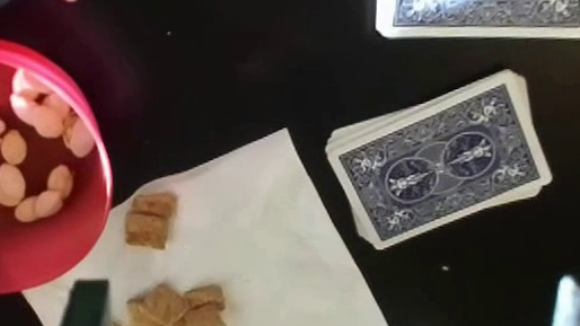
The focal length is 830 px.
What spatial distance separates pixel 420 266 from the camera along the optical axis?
429mm

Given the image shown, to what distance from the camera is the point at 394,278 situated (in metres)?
0.431

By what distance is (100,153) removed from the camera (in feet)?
1.124

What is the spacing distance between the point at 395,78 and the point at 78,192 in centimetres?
15.6

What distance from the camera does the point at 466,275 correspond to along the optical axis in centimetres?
43.2

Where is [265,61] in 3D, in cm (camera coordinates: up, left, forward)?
(4.5, 1.2, 37.3)

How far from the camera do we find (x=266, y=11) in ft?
1.188

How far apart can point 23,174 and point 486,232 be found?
228 mm

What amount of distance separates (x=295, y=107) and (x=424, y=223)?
0.090 metres

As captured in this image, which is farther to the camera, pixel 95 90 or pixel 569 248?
pixel 569 248

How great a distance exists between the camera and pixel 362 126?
0.391m

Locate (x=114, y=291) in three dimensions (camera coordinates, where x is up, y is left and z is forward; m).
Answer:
(-0.068, 0.092, 0.424)

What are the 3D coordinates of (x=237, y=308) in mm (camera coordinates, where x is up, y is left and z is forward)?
(-77, 28, 434)

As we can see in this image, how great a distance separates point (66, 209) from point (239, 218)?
0.085m

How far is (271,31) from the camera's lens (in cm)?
36.7

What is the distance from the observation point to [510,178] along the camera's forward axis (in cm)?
40.8

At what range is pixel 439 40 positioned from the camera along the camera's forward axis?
1.229 feet

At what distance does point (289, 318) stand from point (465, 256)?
0.311ft

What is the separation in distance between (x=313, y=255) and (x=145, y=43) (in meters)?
0.137

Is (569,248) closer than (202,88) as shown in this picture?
No
